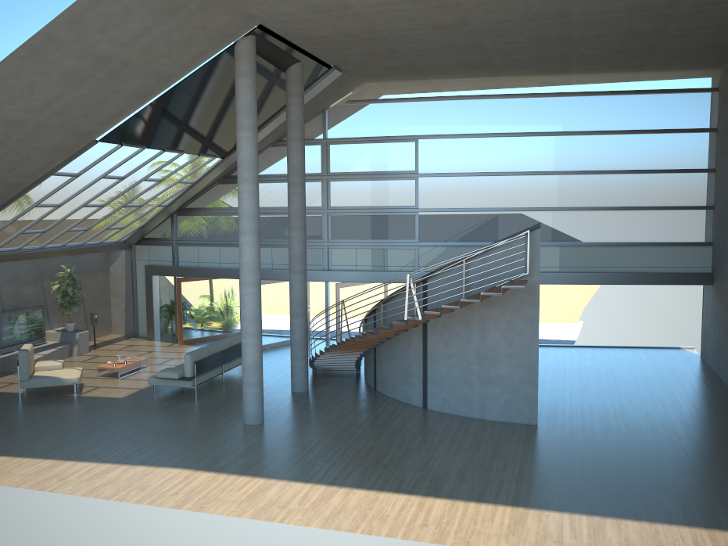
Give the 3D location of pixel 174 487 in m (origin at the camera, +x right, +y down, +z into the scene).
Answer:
(-2.68, 3.04, 9.80)

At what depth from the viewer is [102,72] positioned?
426 inches

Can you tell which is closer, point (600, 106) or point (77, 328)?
point (600, 106)

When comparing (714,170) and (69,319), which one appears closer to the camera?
(714,170)

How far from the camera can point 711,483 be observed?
9890 mm

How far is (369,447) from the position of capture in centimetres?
1144

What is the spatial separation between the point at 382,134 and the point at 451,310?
6.81 m

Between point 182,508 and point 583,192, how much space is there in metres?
12.5

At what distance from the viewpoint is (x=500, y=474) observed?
1024cm

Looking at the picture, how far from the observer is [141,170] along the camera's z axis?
617 inches

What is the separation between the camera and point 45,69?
995 centimetres

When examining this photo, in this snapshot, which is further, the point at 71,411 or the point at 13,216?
the point at 13,216

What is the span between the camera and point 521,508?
9072 mm

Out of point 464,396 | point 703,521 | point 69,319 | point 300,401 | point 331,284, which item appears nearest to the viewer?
point 703,521

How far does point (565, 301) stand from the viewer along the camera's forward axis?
28.9 m

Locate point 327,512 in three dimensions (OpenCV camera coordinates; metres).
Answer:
(-0.48, 3.10, 8.97)

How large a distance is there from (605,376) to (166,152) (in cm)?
1121

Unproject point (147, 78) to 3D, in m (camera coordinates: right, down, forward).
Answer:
(-3.69, -3.31, 11.76)

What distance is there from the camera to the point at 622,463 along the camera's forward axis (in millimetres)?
10654

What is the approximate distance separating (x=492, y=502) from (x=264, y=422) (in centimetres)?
499

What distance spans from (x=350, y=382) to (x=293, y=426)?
3284 millimetres

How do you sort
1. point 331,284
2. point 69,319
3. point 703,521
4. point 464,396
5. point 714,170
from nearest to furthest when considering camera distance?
point 703,521 → point 464,396 → point 714,170 → point 69,319 → point 331,284

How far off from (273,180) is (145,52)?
8127 millimetres
